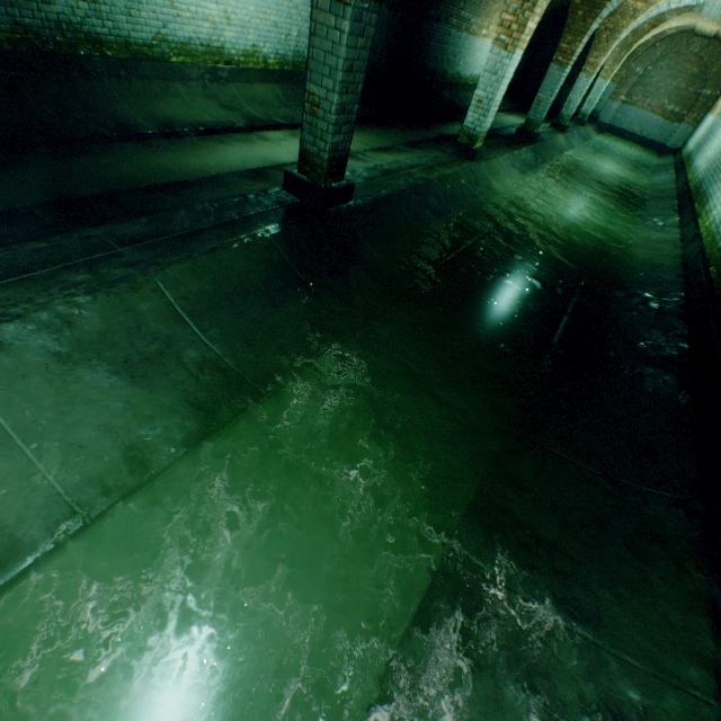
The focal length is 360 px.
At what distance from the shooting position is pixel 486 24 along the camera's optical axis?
48.7 ft

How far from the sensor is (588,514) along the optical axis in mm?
2574

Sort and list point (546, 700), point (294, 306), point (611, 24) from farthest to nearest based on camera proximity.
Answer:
point (611, 24) → point (294, 306) → point (546, 700)

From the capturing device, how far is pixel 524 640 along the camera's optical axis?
196cm

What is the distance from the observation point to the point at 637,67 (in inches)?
745

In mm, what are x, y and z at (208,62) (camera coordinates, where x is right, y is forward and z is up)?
(-3037, 7227, 5973)

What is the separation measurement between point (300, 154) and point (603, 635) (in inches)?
196

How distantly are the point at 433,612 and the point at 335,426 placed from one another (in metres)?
1.36

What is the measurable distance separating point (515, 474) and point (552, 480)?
0.30m

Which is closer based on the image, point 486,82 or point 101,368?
point 101,368

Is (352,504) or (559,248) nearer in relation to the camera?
(352,504)

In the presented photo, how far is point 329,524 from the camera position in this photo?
2.31 m

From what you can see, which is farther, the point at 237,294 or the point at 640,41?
the point at 640,41

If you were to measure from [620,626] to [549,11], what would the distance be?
26284 millimetres

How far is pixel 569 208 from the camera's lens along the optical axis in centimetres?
872

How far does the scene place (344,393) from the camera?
122 inches

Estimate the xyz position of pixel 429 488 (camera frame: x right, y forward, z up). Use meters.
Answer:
(0.51, 2.65, -0.94)

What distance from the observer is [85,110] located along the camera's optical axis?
549 cm

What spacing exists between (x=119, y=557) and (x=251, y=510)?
2.30 feet

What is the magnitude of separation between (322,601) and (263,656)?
14.7 inches

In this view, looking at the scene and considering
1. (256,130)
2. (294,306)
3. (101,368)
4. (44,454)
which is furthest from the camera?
(256,130)

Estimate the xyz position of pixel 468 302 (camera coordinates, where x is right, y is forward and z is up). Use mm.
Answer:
(1374, 4605, 741)

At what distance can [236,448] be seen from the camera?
2.52 meters
